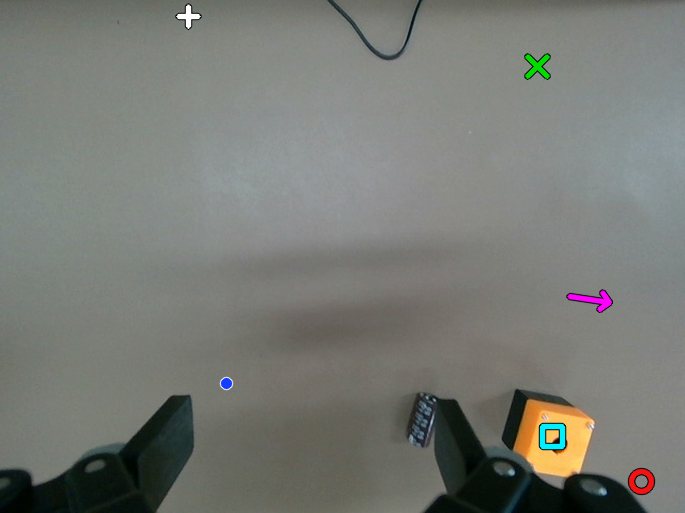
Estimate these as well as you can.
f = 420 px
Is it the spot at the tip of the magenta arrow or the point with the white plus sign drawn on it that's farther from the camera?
spot at the tip of the magenta arrow
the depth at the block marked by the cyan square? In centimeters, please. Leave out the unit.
50.1
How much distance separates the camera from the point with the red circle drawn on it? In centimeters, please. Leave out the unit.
59.2
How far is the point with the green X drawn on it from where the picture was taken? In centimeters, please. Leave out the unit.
50.4
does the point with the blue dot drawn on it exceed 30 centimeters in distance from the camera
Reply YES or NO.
YES.
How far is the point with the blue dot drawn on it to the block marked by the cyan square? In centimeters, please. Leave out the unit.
40.8
